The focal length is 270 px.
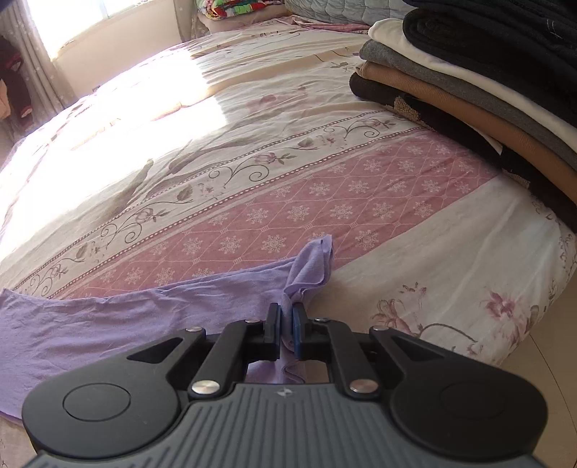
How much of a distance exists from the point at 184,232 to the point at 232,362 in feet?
0.685

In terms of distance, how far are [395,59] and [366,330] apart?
324mm

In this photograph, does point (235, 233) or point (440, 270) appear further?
point (235, 233)

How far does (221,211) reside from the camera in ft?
0.861

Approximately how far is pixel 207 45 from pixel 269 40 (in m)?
0.342

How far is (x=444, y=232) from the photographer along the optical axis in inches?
8.09

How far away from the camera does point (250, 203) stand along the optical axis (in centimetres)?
26.2

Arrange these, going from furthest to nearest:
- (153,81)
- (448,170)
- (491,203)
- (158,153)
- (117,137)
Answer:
(153,81), (117,137), (158,153), (448,170), (491,203)

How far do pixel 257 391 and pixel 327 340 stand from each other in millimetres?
41

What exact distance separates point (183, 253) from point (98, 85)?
2.649m

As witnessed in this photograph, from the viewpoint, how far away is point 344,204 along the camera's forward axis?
24.2cm

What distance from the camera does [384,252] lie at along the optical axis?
205mm

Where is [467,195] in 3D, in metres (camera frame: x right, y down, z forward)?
(0.188, -0.050, 0.225)

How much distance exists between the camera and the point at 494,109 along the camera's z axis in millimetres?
192

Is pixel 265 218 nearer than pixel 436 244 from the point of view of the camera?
No

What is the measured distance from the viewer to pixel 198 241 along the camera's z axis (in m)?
0.243

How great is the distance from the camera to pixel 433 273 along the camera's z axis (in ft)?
0.610

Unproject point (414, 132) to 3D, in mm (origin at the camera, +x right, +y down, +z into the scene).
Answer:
(172, -148, 302)

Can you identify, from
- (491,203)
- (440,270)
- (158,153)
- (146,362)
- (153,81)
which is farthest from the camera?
(153,81)

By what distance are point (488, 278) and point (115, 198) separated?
0.439 meters

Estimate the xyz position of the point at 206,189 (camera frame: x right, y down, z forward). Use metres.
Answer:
(-0.086, -0.062, 0.288)

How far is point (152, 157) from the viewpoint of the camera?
1.197ft

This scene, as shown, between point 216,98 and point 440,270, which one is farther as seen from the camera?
point 216,98
